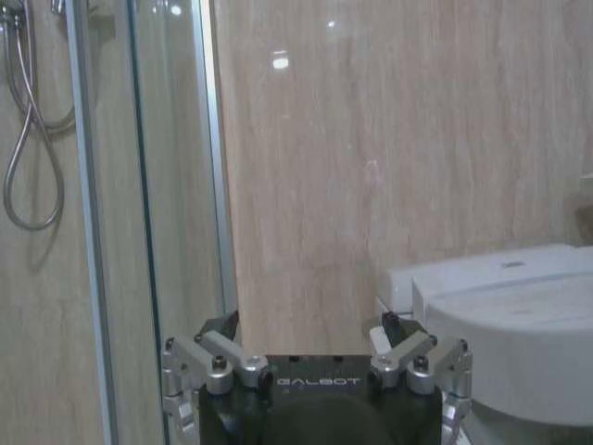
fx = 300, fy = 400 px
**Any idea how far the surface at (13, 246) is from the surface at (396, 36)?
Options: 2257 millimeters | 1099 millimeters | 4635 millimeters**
1099 millimeters

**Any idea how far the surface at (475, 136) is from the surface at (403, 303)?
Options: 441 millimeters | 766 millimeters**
441 millimeters

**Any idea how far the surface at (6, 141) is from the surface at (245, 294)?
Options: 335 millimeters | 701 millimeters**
701 millimeters

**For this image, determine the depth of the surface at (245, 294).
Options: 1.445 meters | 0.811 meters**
0.811 meters

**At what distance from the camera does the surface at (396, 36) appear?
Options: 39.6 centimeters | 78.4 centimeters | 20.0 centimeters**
78.4 centimeters

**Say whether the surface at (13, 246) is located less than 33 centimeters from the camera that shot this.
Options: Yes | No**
No

